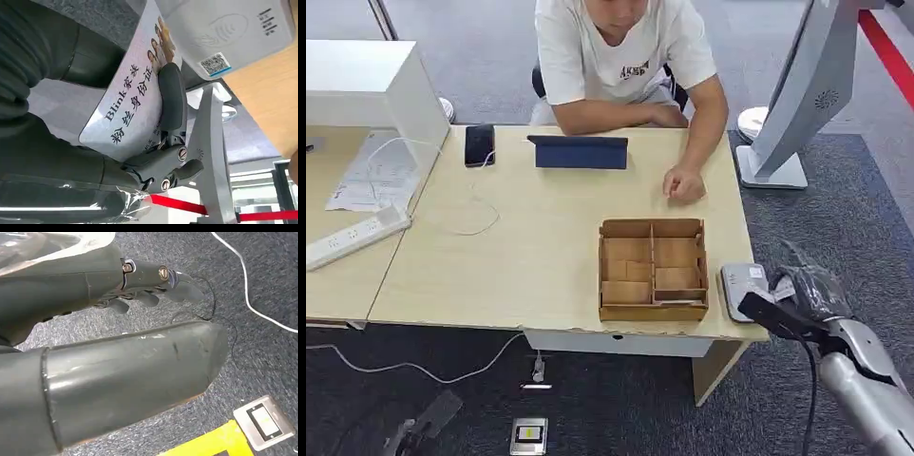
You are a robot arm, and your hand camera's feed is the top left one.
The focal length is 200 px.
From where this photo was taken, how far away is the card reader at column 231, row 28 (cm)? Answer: Its depth is about 14.5 cm.
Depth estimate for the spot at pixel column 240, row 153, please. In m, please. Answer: Looks like 2.736 m.
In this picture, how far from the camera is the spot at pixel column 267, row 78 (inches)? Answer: Somewhere near 9.3 in.
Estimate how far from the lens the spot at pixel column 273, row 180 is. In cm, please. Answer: 301.3 cm.
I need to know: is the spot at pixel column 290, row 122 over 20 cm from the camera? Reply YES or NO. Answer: YES
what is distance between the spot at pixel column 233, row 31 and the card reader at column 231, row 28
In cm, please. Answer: 0.3 cm or so.
